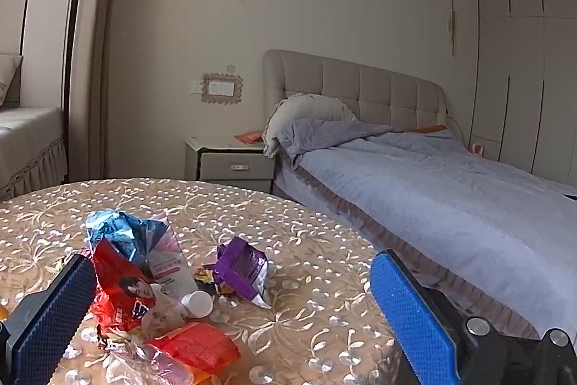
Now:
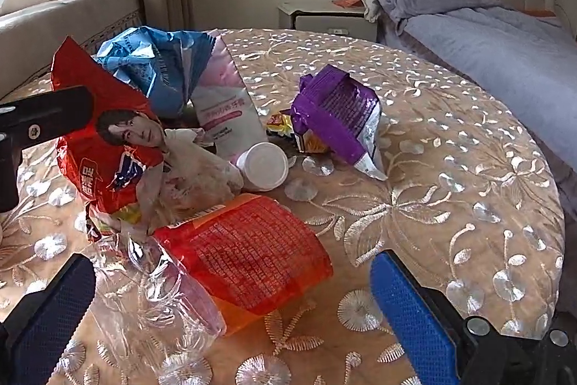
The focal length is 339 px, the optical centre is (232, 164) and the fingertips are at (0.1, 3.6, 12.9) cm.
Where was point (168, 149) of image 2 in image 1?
[155, 298]
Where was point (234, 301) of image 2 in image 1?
[196, 366]
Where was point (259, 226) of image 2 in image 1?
[201, 335]
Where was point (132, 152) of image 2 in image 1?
[140, 301]
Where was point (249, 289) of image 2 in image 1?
[201, 362]
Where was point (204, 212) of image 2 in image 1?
[172, 331]
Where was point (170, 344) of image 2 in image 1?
out of view
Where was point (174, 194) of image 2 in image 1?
[155, 321]
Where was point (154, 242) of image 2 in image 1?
[150, 346]
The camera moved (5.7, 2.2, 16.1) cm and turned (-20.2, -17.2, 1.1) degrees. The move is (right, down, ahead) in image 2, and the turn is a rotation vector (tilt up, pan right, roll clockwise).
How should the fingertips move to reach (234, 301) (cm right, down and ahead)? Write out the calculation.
Same point in image 1: (196, 366)
Lens distortion: too large to triangulate
Estimated depth ≈ 12.4 cm
Right of the camera ≈ 0.1 cm
Down from the camera ≈ 5.3 cm
Offset = (right, down, depth) - fingertips = (0.1, 5.3, 12.4) - (0.1, 3.6, 12.9) = (0.0, 1.7, -0.5) cm
Is that point where the fingertips would close? maybe
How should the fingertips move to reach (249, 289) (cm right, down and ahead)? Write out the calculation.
Same point in image 1: (201, 362)
Lens distortion: too large to triangulate
Estimated depth ≈ 12.8 cm
Right of the camera ≈ 0.7 cm
Down from the camera ≈ 5.0 cm
Offset = (right, down, depth) - fingertips = (0.7, 5.0, 12.8) - (0.1, 3.6, 12.9) = (0.6, 1.4, -0.1) cm
Is that point where the fingertips would close? maybe
